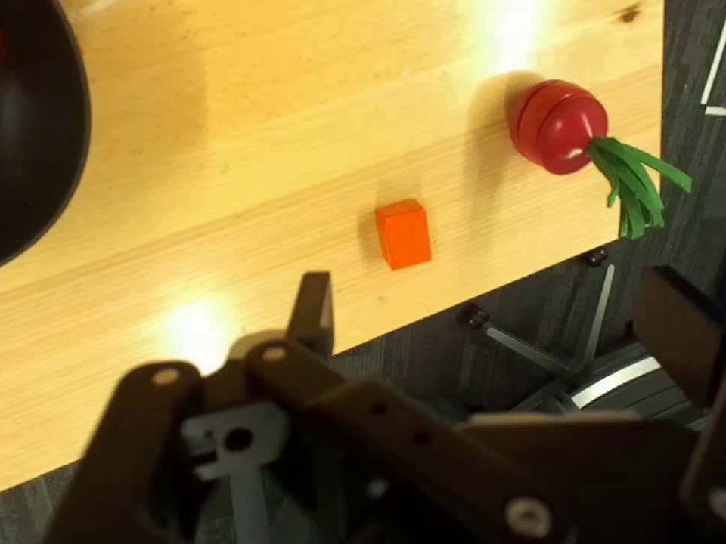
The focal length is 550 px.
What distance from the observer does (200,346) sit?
1.230 feet

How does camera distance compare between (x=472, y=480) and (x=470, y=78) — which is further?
(x=470, y=78)

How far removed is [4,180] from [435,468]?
29.3cm

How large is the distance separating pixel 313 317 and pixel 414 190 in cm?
24.8

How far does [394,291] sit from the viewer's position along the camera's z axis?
0.39m

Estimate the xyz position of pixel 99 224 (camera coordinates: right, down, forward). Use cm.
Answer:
(-14.8, -2.7, 32.9)

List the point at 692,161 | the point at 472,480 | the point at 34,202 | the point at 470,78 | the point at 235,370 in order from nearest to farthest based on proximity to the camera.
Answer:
1. the point at 472,480
2. the point at 235,370
3. the point at 34,202
4. the point at 470,78
5. the point at 692,161

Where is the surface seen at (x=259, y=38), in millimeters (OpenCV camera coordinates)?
(-55, -126, 306)

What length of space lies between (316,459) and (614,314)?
1602mm

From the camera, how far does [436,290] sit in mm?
397

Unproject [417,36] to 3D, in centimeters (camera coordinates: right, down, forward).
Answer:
(3.2, -13.7, 32.3)

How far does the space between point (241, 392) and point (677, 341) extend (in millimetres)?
105

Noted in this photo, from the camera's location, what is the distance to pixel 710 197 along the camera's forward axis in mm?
1450

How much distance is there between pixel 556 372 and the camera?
4.531 ft

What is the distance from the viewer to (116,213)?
1.077 ft

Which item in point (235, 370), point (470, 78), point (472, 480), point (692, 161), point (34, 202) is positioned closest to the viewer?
point (472, 480)

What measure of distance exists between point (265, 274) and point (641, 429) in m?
0.30

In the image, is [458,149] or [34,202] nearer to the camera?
[34,202]

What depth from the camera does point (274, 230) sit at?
35.2 centimetres

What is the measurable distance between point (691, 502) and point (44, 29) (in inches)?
11.52

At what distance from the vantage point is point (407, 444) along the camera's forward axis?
0.08 metres

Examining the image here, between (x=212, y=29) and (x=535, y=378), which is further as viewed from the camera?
(x=535, y=378)

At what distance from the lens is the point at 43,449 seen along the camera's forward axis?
381mm
